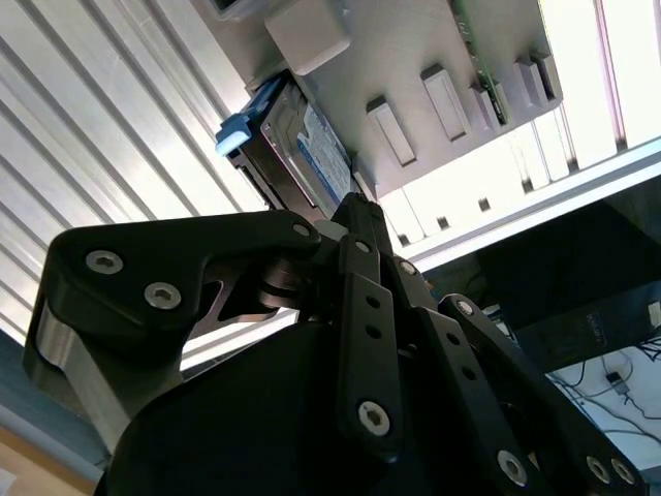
From the camera, how far is the surface at <368, 188>? -> 0.325 m
What's the depth of the surface at <46, 287> in this frame? -> 0.075 m
How far off is the surface at <368, 188> from the surface at <623, 168>? -> 0.227 m
